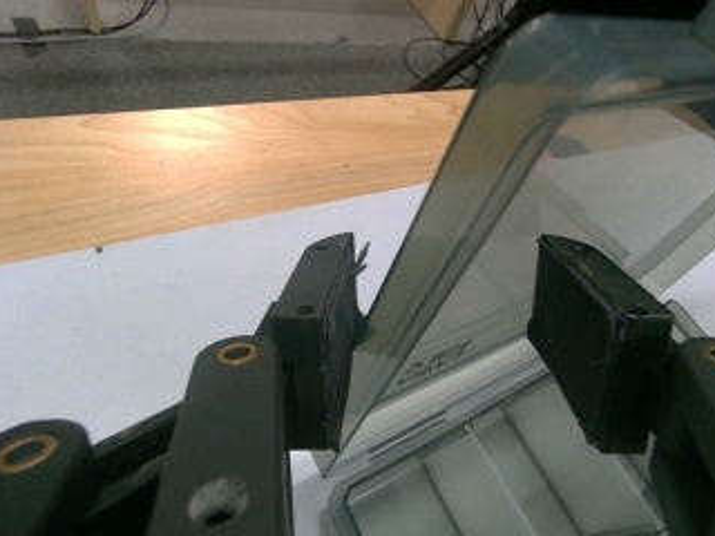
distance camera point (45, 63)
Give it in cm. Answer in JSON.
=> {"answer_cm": 118}
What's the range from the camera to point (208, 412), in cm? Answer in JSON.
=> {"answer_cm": 6}
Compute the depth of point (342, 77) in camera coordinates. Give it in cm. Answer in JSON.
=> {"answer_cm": 146}
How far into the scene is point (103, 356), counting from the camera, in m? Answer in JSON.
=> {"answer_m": 0.18}
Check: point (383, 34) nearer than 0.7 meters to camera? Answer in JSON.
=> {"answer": false}
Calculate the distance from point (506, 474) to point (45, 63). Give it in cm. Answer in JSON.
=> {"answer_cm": 137}
